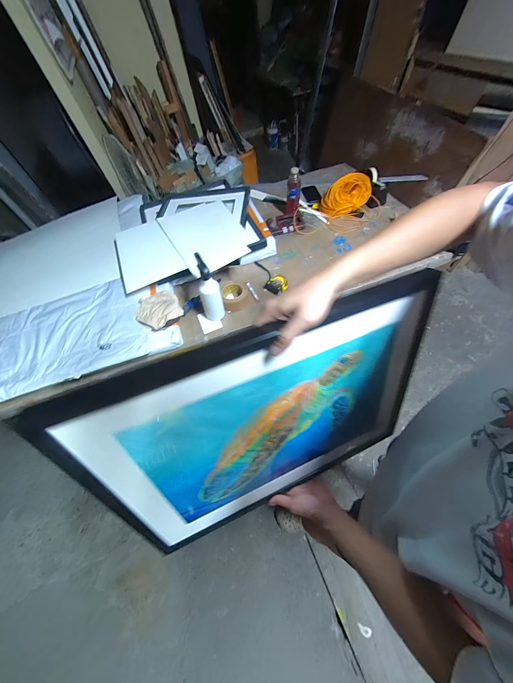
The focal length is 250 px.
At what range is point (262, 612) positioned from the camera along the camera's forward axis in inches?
41.59

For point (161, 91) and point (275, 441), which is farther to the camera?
point (161, 91)

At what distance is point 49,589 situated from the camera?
114.1 centimetres

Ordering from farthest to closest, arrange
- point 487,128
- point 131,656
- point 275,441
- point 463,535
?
point 487,128, point 131,656, point 275,441, point 463,535

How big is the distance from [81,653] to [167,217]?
6.286 feet

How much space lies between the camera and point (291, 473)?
537 mm

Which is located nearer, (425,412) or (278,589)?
(278,589)

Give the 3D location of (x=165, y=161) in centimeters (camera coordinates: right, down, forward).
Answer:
(-65.7, -130.4, 177.6)

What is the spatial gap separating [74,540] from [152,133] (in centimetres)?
248.8

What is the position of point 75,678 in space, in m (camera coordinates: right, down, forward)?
(-0.752, 1.408, 1.024)

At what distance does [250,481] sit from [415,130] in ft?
8.243

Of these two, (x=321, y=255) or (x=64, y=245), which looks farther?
(x=64, y=245)

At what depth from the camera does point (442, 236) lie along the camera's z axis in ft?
1.079

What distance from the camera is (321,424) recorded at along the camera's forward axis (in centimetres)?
48.2

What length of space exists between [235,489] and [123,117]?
2.223 m

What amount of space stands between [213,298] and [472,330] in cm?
182.6

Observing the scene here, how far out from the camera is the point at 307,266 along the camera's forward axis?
3.411 feet

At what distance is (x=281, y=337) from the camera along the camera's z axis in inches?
11.97

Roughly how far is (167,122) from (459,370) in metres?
2.589

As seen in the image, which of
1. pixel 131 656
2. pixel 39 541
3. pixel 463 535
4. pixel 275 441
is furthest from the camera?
pixel 39 541

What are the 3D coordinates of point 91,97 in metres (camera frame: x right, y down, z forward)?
(-1.017, -1.505, 1.516)

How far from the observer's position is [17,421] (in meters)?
0.253

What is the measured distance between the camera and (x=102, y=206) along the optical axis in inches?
51.61
